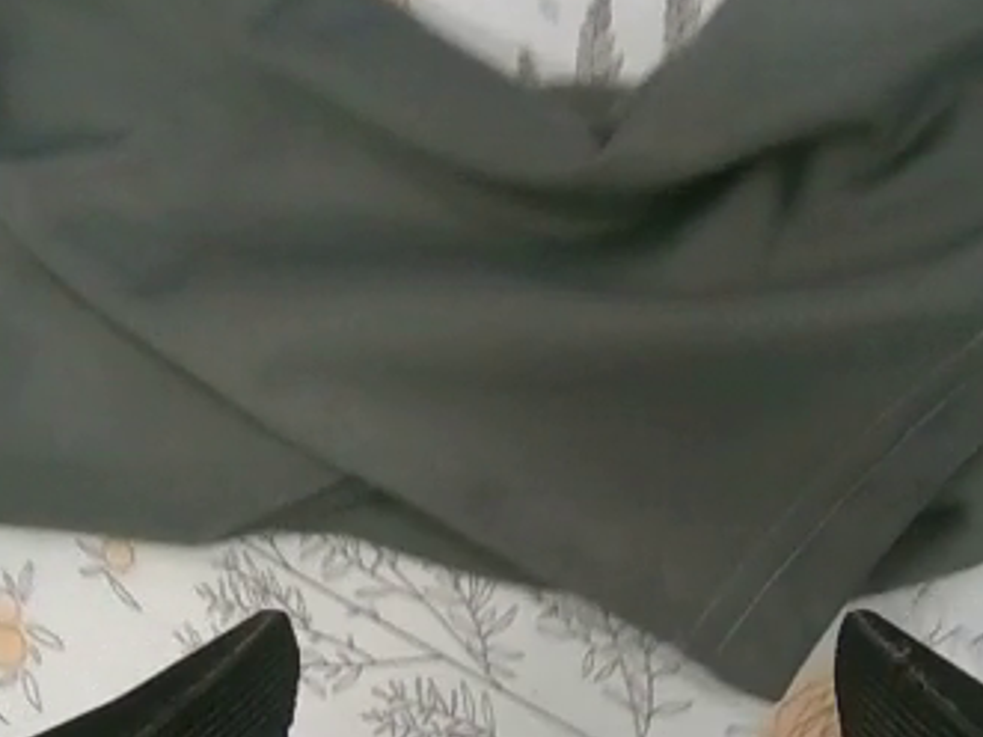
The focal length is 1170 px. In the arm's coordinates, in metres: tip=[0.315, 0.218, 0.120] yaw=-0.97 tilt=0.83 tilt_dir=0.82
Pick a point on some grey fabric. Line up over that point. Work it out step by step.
Grey fabric: pixel (54, 200)
Going straight down, the gripper lands at: (666, 558)
Gap right in the image ≈ -0.132 m
Gap up in the image ≈ 0.073 m
Image right, in the arm's axes = (cos(yaw), sin(yaw)) = (cos(-0.97), sin(-0.97)) = (0.565, -0.825)
Image up, in the arm's axes = (-sin(yaw), cos(yaw)) = (0.825, 0.565)
Move = gap right × image right + gap up × image up = -0.132 × (0.565, -0.825) + 0.073 × (0.825, 0.565) = (-0.014, 0.150) m
Target = tip + move = (0.315, 0.218) + (-0.014, 0.150) = (0.301, 0.368) m
Distance to move = √((-0.014)² + 0.150²) = 0.151 m
Lined up to begin with (within 0.02 m)? 0.151 ≥ 0.02, so no
